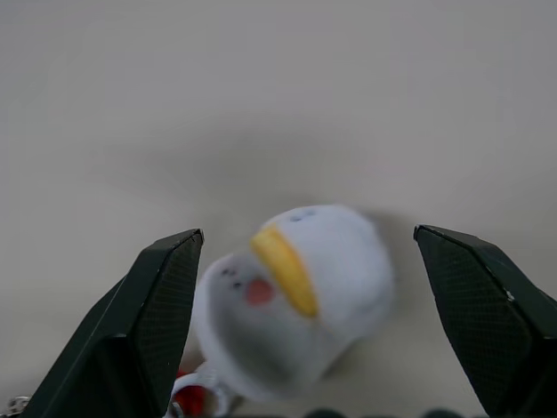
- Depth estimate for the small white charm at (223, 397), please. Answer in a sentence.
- The camera is 12.1 centimeters from the small white charm at (223, 397).
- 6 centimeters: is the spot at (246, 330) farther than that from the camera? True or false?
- true
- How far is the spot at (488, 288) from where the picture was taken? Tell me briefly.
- Estimated at 7.2 centimeters.
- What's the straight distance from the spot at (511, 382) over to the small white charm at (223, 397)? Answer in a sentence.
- That's roughly 9.0 centimeters.
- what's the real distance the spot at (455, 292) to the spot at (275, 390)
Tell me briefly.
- Roughly 6.0 centimeters.
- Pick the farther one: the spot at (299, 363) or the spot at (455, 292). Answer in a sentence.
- The spot at (299, 363) is further.
